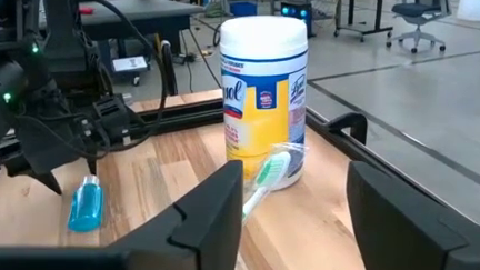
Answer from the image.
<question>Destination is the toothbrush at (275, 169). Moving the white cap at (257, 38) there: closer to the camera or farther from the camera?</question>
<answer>closer</answer>
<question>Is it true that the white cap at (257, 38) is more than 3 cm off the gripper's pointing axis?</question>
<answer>no</answer>
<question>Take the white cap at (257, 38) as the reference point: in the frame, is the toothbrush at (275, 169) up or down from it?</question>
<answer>down</answer>
